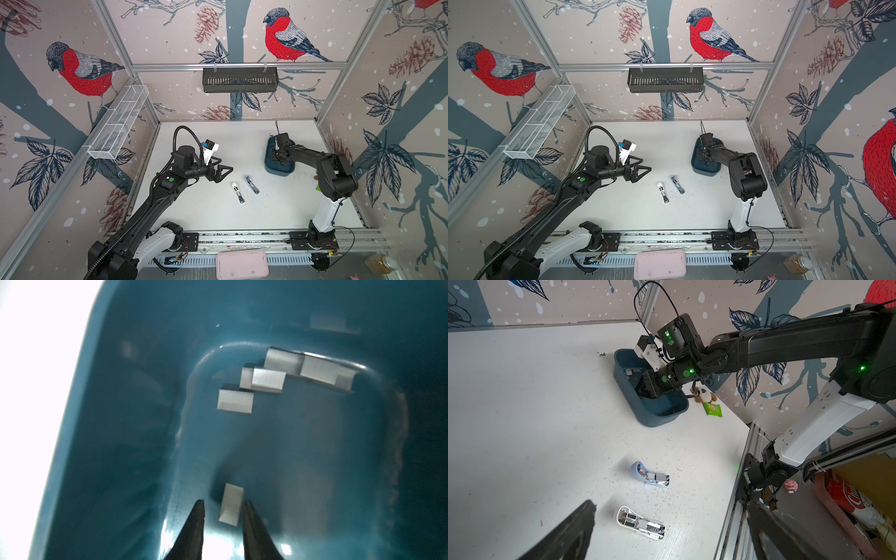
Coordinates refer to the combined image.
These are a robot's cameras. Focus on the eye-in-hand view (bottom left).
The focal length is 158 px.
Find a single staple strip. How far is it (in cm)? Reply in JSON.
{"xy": [231, 504], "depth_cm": 10.5}
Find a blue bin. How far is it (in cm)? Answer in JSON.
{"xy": [126, 430], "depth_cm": 6.9}
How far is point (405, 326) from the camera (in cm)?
7.0
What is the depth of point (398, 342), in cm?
7.7
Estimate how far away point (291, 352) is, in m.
0.10
